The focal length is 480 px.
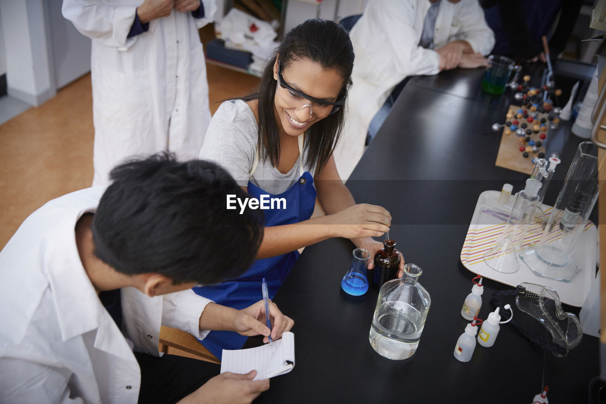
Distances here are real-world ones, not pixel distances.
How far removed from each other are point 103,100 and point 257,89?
1098mm

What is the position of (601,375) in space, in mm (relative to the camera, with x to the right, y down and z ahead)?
(607, 353, 972)

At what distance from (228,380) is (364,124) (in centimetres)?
215

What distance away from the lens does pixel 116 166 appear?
38.1 inches

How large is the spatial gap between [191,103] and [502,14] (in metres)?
2.33

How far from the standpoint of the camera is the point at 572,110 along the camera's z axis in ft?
8.80

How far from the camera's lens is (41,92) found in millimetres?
3609

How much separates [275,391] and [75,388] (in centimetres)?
44

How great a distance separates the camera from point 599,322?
1267 millimetres

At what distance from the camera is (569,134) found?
2.53 meters

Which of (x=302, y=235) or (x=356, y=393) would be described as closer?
(x=356, y=393)

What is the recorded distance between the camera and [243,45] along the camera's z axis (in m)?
4.13

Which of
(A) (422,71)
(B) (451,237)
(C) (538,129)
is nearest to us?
(B) (451,237)

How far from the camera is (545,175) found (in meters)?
1.50

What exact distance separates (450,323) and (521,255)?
445mm

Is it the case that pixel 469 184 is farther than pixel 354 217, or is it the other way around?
pixel 469 184

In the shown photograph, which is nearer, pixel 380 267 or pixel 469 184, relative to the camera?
pixel 380 267

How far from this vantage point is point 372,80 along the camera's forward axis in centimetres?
305

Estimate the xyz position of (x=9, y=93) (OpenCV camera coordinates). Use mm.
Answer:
(-2214, -822, 3605)

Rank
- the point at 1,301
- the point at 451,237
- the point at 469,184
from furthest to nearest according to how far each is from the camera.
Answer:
the point at 469,184
the point at 451,237
the point at 1,301

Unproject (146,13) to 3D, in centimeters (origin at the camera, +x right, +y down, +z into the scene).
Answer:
(-70, -84, 213)

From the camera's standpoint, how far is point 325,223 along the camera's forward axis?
1.40 meters

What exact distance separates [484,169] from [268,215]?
1.07 metres
